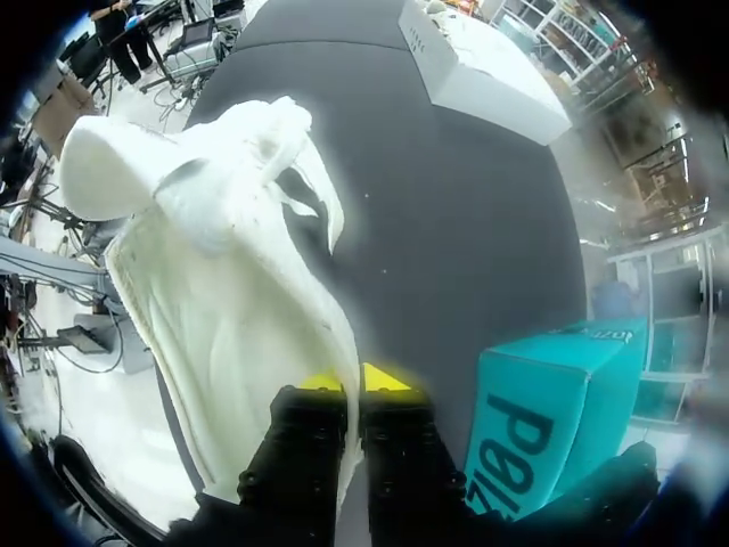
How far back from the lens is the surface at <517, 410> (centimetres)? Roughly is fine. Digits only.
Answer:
18
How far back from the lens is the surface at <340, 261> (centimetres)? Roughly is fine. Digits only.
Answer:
25
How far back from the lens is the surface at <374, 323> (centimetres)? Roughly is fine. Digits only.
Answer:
25
